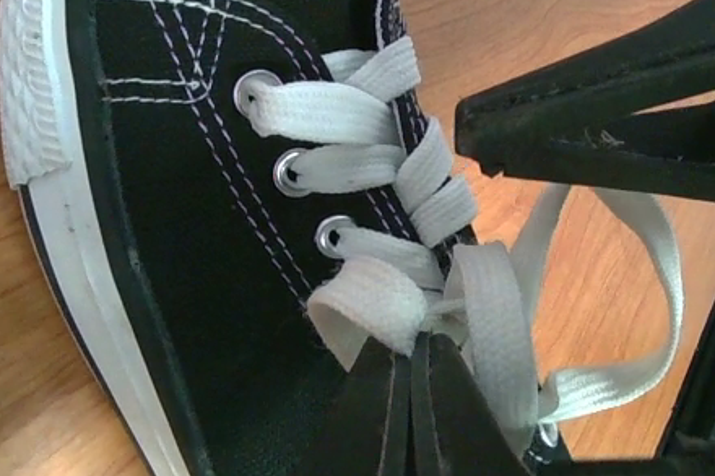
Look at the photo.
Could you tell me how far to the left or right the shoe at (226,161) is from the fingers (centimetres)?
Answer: 3.4 cm left or so.
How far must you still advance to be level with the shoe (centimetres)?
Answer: It's 3.4 cm.
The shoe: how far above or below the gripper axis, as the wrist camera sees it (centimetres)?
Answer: I'd say 1.9 cm up.
